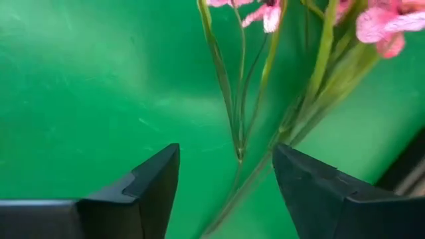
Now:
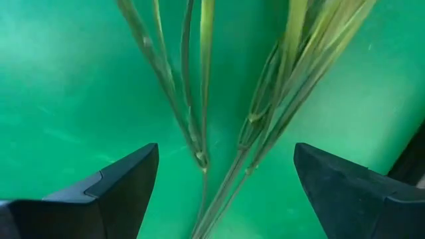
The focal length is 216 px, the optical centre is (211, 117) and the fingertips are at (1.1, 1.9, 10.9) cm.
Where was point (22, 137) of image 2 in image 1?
[124, 120]
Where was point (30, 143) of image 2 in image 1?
[127, 126]
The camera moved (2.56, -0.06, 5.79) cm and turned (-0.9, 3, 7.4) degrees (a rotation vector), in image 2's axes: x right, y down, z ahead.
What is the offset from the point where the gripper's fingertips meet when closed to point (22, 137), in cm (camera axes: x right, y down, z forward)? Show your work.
Same point in image 1: (124, 120)
Lens distortion: small
With the camera's turn undone = (124, 120) rotated by (0.9, -3, -7.4) degrees = (112, 129)
Parallax in x = 112 - 22 = 90 px
Pixels from centre = 112 - 211 = -99 px
Depth = (focal length · move right - pixels from centre · move ahead) / parallax = (216 · 2.56 - (-99) · 5.79) / 90 = (552.96 - (-573.21)) / 90 = 1126.17 / 90 = 12.5 cm
Right of the camera ≈ -11.1 cm
Down from the camera ≈ 1.2 cm
From the fingertips = (right, down, depth) - fingertips = (-11.1, 1.2, 12.5) - (1.1, 1.9, 10.9) = (-12.2, -0.7, 1.6) cm
Between the fingers? no
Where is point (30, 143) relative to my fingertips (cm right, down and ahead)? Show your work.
Same point in image 1: (127, 126)
Lens distortion: small
With the camera's turn undone = (127, 126) rotated by (0.9, -3, -7.4) degrees = (116, 134)
Parallax in x = 116 - 30 = 86 px
Pixels from centre = 116 - 211 = -95 px
Depth = (focal length · move right - pixels from centre · move ahead) / parallax = (216 · 2.56 - (-95) · 5.79) / 86 = (552.96 - (-550.05)) / 86 = 1103.01 / 86 = 12.8 cm
Right of the camera ≈ -10.9 cm
Down from the camera ≈ 1.6 cm
From the fingertips = (right, down, depth) - fingertips = (-10.9, 1.6, 12.8) - (1.1, 1.9, 10.9) = (-12.0, -0.3, 1.9) cm
Between the fingers? no
